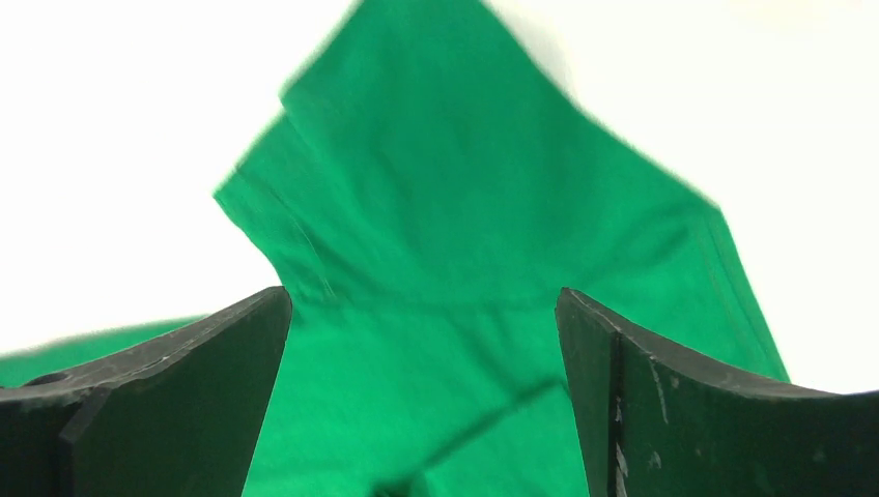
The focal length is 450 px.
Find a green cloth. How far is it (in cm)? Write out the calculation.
Location: (434, 197)
Opposite edges: (275, 267), (724, 223)
Size in the image = √((724 - 275)² + (267 - 223)²) = 451 px
Physical size ≈ 21.7 cm
Distance from the camera = focal length × physical size / size in the image = 450 × 21.7 / 451 = 21.7 cm
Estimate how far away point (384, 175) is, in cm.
21.2
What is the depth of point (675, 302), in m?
0.205
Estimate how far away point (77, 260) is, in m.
0.262
